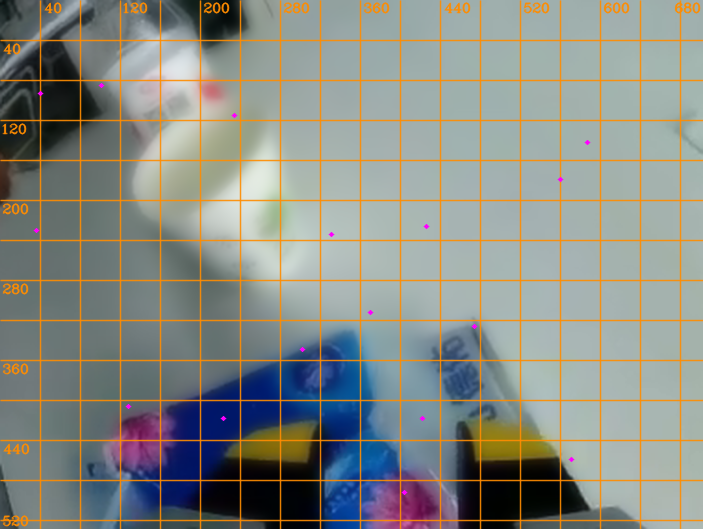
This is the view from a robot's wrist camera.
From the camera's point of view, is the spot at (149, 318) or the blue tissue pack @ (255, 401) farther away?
The spot at (149, 318).

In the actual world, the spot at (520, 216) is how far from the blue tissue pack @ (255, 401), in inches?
6.4 inches.

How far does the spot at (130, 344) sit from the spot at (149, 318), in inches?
0.8 inches.

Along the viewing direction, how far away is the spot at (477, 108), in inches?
10.1 inches.

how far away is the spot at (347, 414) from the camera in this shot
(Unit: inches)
5.3 inches.

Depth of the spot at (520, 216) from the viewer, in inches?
7.9 inches.

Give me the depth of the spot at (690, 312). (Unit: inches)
5.8 inches.

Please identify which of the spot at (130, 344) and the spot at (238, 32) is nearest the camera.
The spot at (130, 344).

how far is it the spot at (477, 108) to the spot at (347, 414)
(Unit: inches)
8.8 inches.

